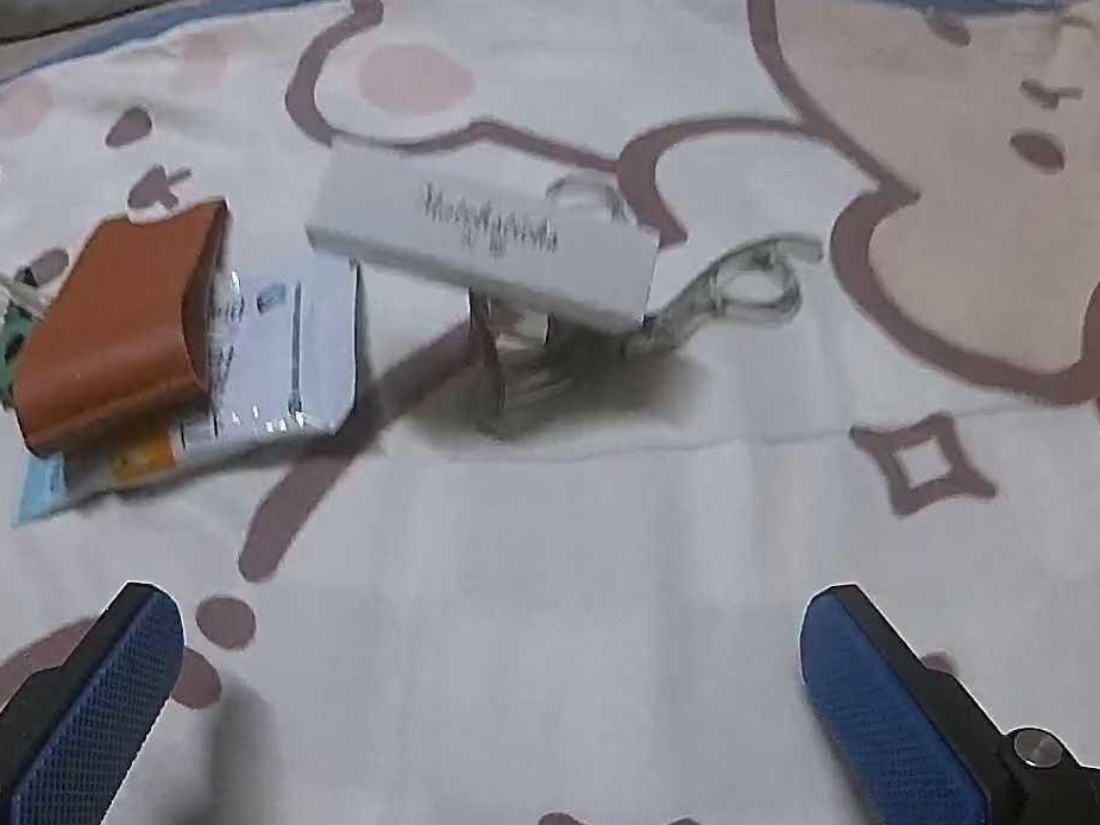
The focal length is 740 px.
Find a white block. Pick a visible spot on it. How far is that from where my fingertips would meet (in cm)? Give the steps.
Where the fingertips would meet: at (501, 583), depth ≈ 12.9 cm
White block: at (385, 208), depth ≈ 12.8 cm
Ahead = object depth - fingertip depth = 12.8 - 12.9 = -0.1 cm
Right of the fingertips ≈ -2.1 cm
Down from the fingertips ≈ -6.7 cm
Distance = √(ahead² + right² + down²) = √((-0.1)² + (-2.1)² + (-6.7)²) = 7.0 cm
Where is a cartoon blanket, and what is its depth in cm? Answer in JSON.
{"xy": [491, 804], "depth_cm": 10.2}
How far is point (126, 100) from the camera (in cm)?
27.9
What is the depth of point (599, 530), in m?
0.14
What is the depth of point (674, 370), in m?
0.16
